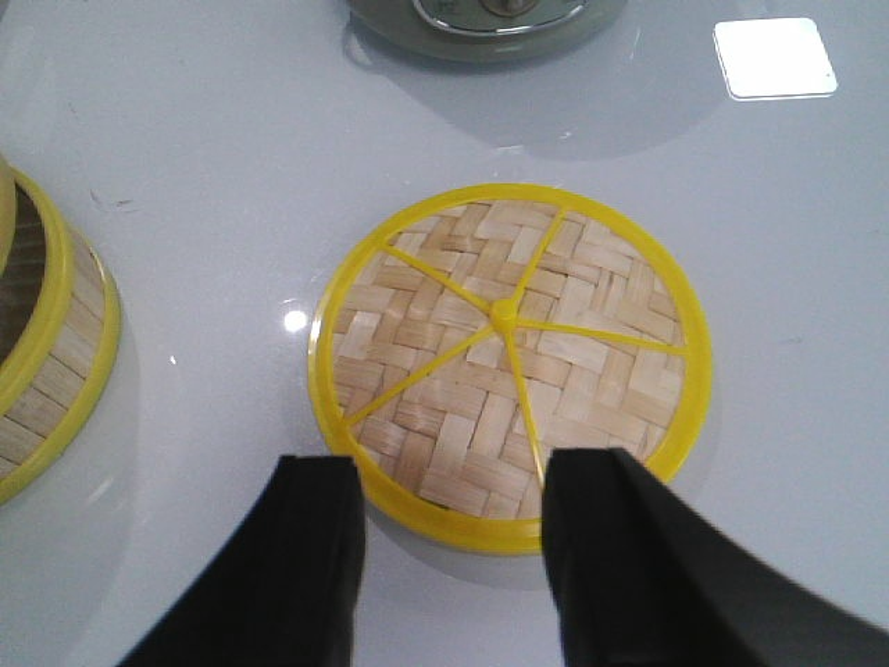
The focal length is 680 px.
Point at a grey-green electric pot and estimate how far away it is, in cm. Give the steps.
Position in the image: (470, 31)
Edge pixels: (375, 31), (595, 31)
Size in pixels = 595 - 375 = 220 px
Actual size ≈ 15.5 cm
Distance from the camera = focal length * actual size / size in pixels = 680 * 15.5 / 220 = 47.9 cm
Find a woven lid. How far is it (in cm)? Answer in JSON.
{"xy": [507, 325], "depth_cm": 36.0}
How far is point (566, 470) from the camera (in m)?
0.101
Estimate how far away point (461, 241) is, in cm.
40.2
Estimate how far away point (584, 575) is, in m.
0.083
